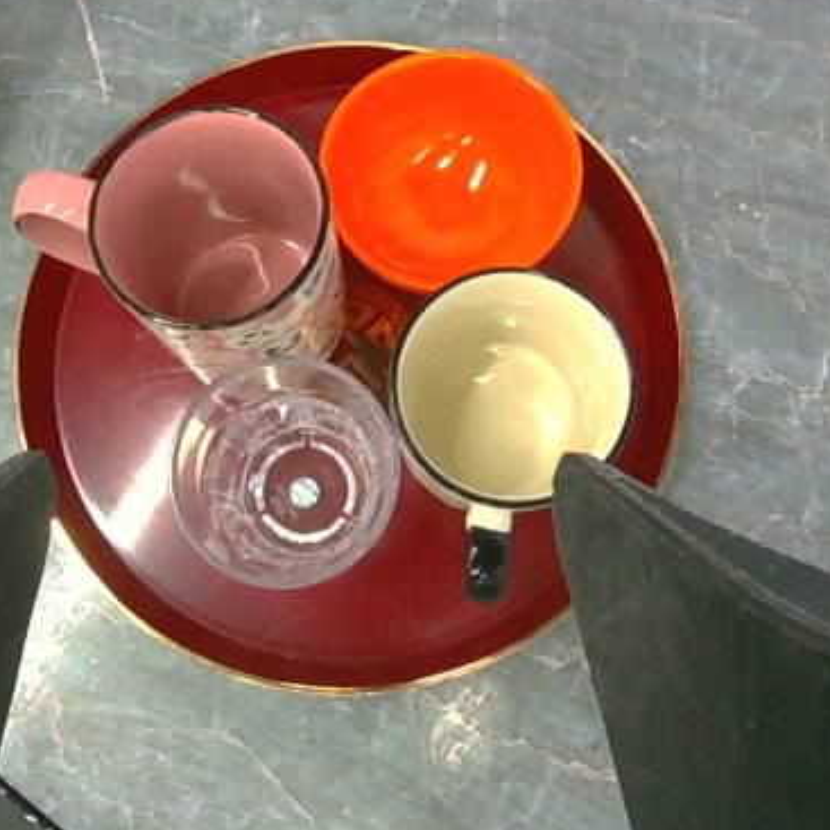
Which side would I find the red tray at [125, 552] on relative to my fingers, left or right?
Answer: left
